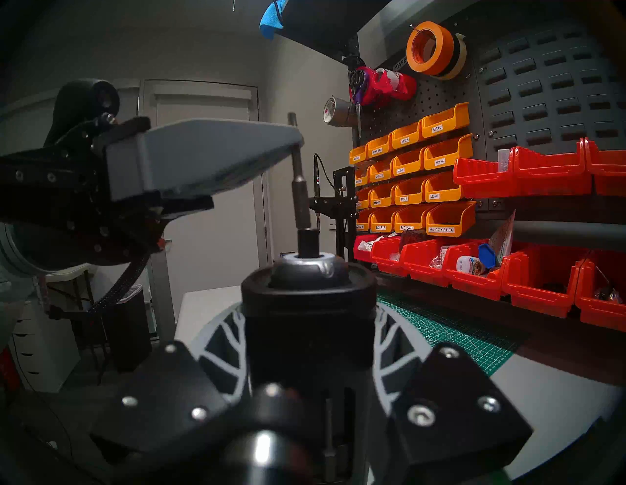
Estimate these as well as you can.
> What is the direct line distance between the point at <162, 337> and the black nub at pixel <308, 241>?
about 2.534 m
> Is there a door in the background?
Yes, there is a closed door in the background.
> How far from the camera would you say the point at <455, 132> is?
about 0.508 m
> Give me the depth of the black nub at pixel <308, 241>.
about 0.102 m
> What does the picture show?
A wide-angle view of a workshop shows black robotic hardware in front, a light table with a cutting mat, and rows of plastic bins on the right.
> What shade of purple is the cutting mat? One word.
Green
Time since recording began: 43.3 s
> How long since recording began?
It has been 43.3 seconds since recording began.
